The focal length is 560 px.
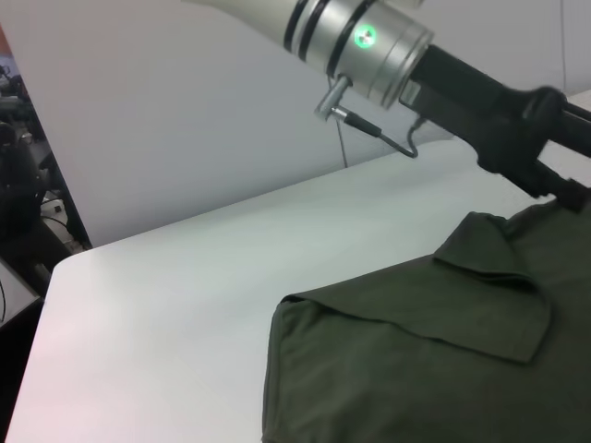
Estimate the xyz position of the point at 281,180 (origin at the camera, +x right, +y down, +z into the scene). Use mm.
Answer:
(-30, -66, 862)

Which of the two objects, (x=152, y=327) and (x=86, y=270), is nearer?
(x=152, y=327)

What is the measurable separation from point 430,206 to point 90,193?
1.560 feet

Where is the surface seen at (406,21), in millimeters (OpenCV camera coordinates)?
(76, -145, 404)

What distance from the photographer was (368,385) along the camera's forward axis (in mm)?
398

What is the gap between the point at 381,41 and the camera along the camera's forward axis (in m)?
0.40

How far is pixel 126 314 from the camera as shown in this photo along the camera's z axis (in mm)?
590

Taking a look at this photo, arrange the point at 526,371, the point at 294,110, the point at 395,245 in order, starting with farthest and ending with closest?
the point at 294,110
the point at 395,245
the point at 526,371

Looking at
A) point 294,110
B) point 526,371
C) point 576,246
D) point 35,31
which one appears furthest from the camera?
point 294,110

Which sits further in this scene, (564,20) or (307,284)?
(564,20)

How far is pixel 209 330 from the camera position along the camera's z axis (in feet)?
1.71

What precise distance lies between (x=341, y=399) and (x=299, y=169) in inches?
20.27

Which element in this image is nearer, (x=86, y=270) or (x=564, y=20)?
(x=86, y=270)

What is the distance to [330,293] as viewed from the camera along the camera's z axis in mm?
515

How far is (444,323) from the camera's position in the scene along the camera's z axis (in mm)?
442

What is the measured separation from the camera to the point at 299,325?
48.6 cm

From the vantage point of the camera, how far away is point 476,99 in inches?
15.76

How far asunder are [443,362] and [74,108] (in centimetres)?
59.3

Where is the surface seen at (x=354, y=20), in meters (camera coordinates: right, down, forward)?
(0.038, -0.144, 0.401)

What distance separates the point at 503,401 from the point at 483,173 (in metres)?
0.41

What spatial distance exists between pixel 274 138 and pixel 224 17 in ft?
0.59

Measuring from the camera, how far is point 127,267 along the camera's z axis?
703mm

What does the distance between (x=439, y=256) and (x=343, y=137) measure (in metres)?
0.38
